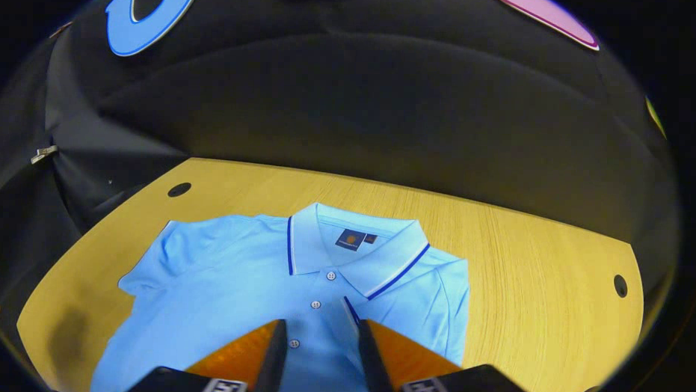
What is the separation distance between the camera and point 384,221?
0.983 feet

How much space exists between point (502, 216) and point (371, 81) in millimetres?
269

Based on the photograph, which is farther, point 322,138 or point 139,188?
point 139,188

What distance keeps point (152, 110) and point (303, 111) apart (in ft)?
1.18

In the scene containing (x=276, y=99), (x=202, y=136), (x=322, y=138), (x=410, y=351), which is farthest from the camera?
(x=202, y=136)

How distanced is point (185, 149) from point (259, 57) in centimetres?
36.2

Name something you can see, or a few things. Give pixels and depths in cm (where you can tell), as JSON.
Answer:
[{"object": "light blue polo shirt", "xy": [230, 294], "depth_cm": 19.7}, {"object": "wooden table", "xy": [537, 279]}]

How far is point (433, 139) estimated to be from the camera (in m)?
0.28

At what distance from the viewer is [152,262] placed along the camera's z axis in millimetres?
222

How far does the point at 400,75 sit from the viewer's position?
22.4cm

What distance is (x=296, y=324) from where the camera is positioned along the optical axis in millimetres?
180

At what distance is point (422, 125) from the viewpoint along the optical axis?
10.53 inches

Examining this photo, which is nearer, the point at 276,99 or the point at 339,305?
the point at 339,305

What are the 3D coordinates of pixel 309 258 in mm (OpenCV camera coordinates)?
(-41, 76, 247)

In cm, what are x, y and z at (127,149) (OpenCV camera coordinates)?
(-59.0, -16.7, 43.6)

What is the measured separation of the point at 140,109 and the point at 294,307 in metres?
0.56

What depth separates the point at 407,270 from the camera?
235 mm

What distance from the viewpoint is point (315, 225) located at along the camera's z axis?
288mm
